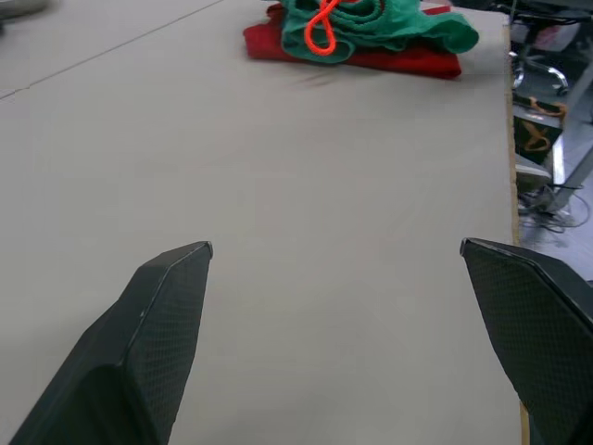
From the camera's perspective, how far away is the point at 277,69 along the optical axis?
1.177 feet

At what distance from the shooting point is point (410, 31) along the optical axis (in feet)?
1.156

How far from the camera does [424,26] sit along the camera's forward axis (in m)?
0.356

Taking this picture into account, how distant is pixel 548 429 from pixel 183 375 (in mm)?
71

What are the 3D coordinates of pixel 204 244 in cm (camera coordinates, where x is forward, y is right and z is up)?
(9.6, -2.3, -0.6)

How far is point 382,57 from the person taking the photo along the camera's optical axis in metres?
0.366

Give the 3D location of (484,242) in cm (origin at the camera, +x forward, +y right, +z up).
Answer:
(9.3, 4.9, -0.5)

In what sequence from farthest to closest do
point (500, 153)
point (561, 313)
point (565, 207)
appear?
point (565, 207), point (500, 153), point (561, 313)

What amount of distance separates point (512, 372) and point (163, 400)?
0.236ft

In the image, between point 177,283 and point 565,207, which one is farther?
point 565,207

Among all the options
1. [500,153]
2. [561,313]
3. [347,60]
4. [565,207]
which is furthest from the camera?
[565,207]

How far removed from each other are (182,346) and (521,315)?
7.1cm

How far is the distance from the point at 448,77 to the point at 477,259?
1.091 feet

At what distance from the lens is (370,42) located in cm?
35.5

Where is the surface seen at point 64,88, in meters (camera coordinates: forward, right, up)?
(0.310, -0.196, 0.115)

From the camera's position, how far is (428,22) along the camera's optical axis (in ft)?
1.174

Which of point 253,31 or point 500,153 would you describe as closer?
point 500,153

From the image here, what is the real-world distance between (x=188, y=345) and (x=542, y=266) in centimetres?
7.5

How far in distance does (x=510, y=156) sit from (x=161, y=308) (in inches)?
11.15

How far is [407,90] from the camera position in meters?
0.341

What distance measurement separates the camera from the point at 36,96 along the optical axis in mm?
298

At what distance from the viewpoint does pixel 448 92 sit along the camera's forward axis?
345 mm

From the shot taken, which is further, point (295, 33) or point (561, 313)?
point (295, 33)
